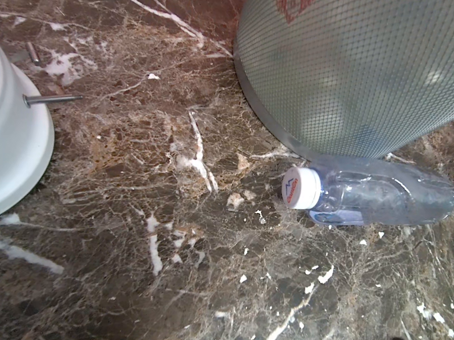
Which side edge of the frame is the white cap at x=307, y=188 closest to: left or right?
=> right
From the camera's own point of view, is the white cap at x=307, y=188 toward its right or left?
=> right
